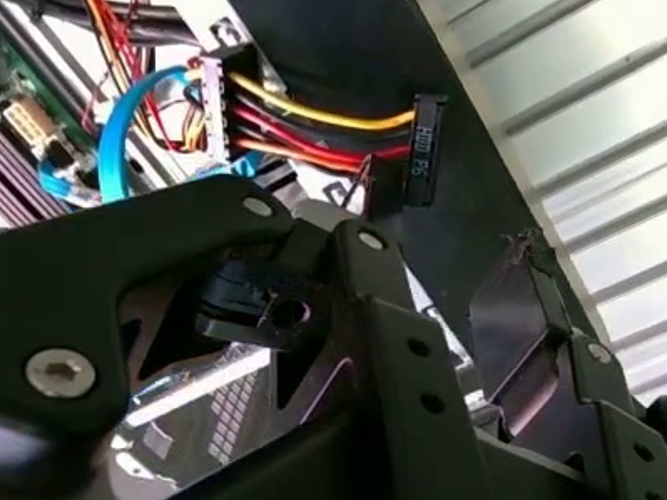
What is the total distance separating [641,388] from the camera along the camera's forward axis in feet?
1.352

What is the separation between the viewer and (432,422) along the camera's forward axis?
3.01 inches

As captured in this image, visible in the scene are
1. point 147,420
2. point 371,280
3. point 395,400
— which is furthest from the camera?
point 147,420

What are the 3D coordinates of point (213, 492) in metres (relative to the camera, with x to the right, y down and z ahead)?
(-0.012, 0.024, 0.067)

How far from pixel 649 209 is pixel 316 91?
0.263m

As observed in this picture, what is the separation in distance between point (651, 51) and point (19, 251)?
316mm

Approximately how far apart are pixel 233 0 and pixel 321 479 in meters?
0.117

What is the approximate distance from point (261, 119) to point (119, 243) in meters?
0.073

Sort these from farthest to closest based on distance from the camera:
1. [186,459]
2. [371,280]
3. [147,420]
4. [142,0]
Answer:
[142,0], [186,459], [147,420], [371,280]

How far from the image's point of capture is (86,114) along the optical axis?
0.354 m

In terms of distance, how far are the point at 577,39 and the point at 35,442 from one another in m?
0.315

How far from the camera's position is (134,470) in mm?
252

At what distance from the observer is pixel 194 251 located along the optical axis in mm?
95

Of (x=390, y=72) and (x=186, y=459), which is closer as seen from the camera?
(x=390, y=72)

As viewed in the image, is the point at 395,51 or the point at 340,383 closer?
the point at 340,383

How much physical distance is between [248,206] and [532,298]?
0.061m

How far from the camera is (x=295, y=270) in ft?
0.356

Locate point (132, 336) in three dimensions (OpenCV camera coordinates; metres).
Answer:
(-0.027, 0.012, 0.092)

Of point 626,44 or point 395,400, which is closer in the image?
point 395,400

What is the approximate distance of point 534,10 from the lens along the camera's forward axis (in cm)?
31.2

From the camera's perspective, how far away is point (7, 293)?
0.245 feet

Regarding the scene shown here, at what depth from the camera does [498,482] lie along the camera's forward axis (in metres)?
0.081

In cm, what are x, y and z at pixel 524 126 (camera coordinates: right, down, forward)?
(10.0, -6.5, 34.0)
